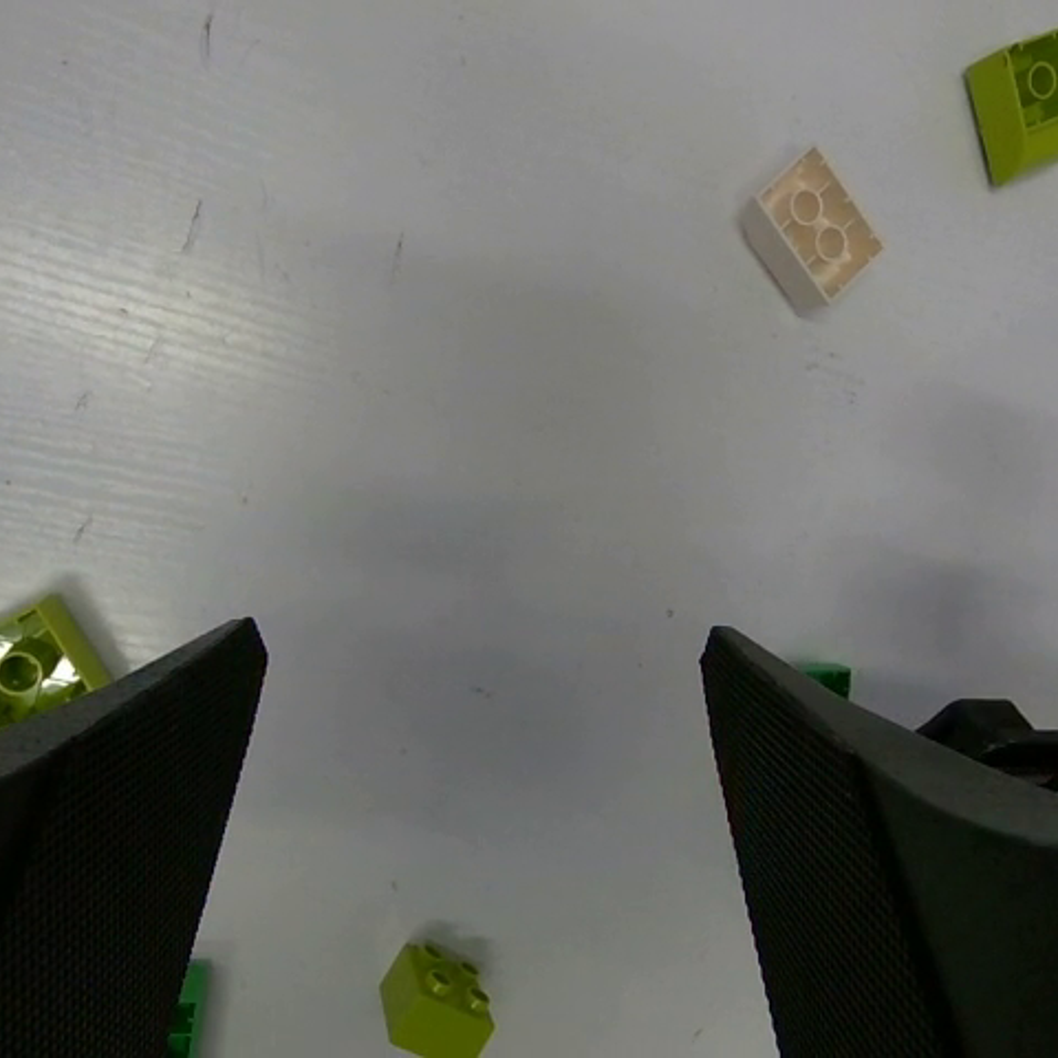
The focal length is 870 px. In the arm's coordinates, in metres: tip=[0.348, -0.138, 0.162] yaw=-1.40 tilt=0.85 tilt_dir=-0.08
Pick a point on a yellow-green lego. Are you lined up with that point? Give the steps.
Yellow-green lego: pixel (435, 1001)
Where the gripper would land if it went straight down: (376, 556)
Gap right in the picture ≈ 0.018 m
Gap up in the picture ≈ -0.148 m
Picture right, in the arm's axes = (cos(yaw), sin(yaw)) = (cos(-1.40), sin(-1.40)) = (0.170, -0.985)
Picture up, in the arm's axes = (-sin(yaw), cos(yaw)) = (0.985, 0.170)
Move = gap right × picture right + gap up × picture up = 0.018 × (0.170, -0.985) + (-0.148) × (0.985, 0.170) = (-0.143, -0.043) m
Goal = tip + move = (0.348, -0.138) + (-0.143, -0.043) = (0.205, -0.181) m
Length of the move = √((-0.143)² + (-0.043)²) = 0.149 m
Lined up (within 0.02 m)? 0.149 ≥ 0.02, so no
